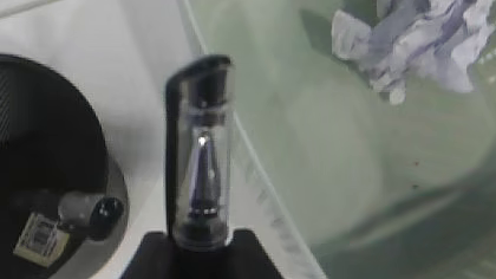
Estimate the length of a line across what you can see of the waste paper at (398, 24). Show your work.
Real size: about 6.8 cm
Opposite edges: (330, 26), (489, 22)
Size in the image = sqrt((489 - 330)^2 + (26 - 22)^2) = 159 px
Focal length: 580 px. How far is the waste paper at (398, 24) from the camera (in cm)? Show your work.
Depth = focal length * real size / size in the image = 580 * 6.8 / 159 = 24.8 cm
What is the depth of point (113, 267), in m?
0.282
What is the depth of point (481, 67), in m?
0.298
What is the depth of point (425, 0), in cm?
25.8
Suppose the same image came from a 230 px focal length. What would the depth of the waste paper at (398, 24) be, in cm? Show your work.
Depth = focal length * real size / size in the image = 230 * 6.8 / 159 = 9.8 cm
